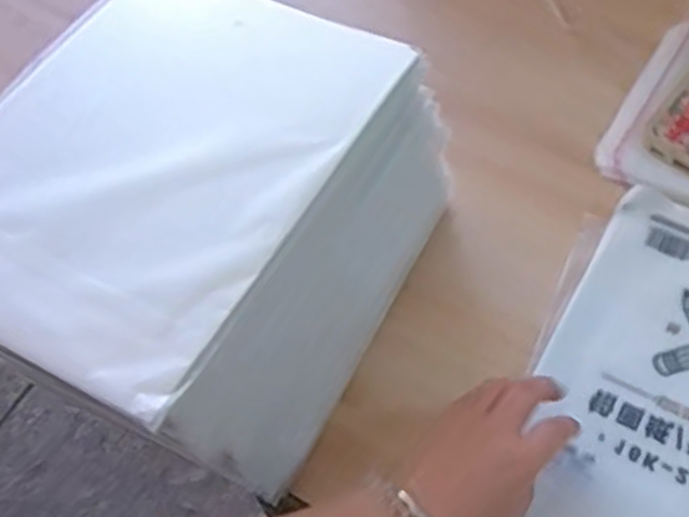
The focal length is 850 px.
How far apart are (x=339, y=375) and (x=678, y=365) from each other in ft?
0.760

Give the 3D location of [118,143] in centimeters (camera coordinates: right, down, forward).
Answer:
(-11.8, -6.0, 47.0)

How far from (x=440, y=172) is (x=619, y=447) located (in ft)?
0.736

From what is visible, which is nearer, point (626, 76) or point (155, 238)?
point (155, 238)

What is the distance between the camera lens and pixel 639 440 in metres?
0.538

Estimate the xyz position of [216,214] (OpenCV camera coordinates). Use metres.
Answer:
(-0.063, -0.021, 0.440)

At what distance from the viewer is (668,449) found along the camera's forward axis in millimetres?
533

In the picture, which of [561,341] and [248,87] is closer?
[248,87]

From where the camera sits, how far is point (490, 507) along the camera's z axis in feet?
1.488

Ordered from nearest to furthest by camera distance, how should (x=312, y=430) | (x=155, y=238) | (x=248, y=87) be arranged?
(x=155, y=238) < (x=248, y=87) < (x=312, y=430)

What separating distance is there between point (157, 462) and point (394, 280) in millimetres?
968

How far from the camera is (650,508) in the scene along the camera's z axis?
51.2 centimetres

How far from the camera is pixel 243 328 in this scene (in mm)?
425

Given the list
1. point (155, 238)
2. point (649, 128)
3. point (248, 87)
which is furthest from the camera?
point (649, 128)

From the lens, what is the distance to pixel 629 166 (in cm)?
65.2

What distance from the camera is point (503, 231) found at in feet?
2.232

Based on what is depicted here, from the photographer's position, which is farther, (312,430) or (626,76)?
(626,76)

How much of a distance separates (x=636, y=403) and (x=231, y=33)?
350 millimetres

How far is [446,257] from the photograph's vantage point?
64.4 centimetres

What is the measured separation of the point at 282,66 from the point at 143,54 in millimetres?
80

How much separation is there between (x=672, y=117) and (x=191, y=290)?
1.431 ft

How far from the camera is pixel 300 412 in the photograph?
52.1cm

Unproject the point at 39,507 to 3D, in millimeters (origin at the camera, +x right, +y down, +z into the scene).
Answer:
(-492, 408, 1418)
